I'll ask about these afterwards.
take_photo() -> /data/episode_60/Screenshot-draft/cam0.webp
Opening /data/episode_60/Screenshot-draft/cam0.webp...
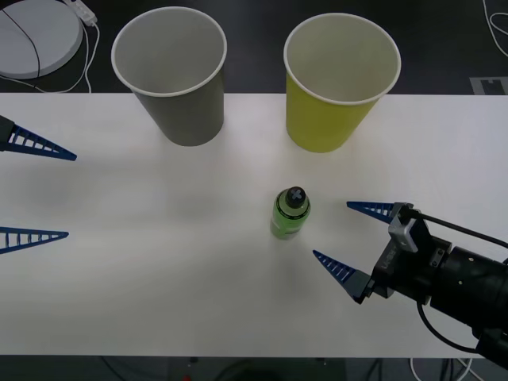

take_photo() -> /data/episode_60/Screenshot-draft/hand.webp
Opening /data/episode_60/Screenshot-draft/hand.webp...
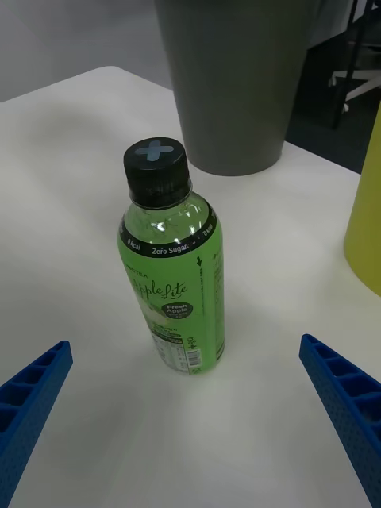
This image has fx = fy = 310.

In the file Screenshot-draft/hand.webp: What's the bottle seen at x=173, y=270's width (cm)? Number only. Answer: 5.9
